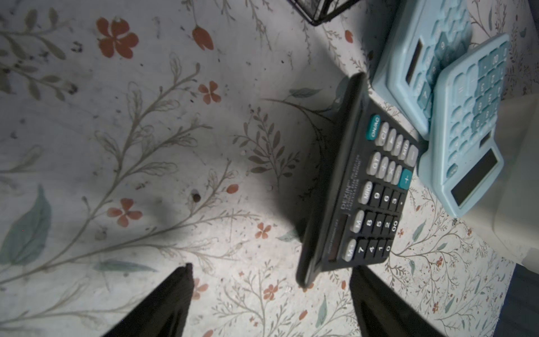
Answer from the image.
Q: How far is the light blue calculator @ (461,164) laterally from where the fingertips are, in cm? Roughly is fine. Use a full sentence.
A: To be in line with the light blue calculator @ (461,164), the fingertips should slide 21 centimetres to the right.
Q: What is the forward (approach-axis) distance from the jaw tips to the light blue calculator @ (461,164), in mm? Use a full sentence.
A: To be level with the light blue calculator @ (461,164), the gripper must still advance 119 millimetres.
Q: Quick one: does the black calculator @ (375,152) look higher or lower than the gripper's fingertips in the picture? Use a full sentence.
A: The black calculator @ (375,152) is higher in the picture.
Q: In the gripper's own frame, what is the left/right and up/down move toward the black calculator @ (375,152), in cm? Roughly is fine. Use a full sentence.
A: The sideways and vertical offset from the gripper's axis to the black calculator @ (375,152) is 8 centimetres to the right and 3 centimetres up.
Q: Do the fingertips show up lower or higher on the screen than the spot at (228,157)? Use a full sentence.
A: In the photo, the fingertips appear lower than the spot at (228,157).
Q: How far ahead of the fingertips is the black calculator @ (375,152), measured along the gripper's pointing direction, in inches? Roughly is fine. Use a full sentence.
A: The remaining forward travel before the fingers are even with the black calculator @ (375,152) is 3 inches.
